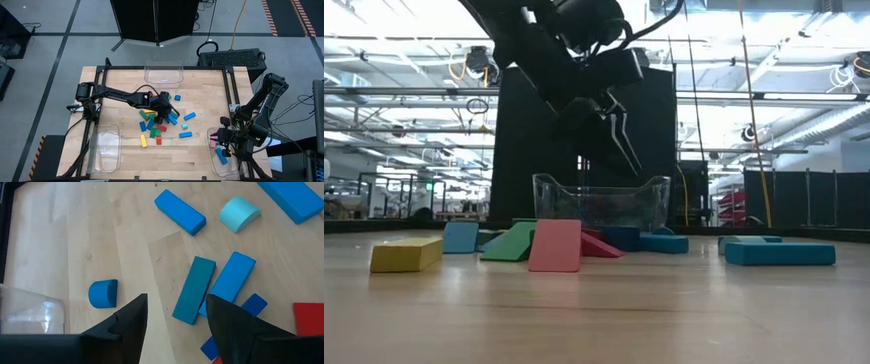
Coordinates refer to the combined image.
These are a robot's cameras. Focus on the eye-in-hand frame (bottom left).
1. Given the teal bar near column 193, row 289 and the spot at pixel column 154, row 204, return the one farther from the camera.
The spot at pixel column 154, row 204, by depth.
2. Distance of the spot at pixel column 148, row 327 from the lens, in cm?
19.5 centimeters or so.
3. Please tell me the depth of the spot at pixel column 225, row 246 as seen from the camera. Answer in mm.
191 millimeters from the camera.
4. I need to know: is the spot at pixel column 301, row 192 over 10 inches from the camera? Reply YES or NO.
NO
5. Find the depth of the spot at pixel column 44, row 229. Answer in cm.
31.3 centimeters or so.
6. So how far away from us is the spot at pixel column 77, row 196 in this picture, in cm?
Roughly 30.7 centimeters from the viewpoint.
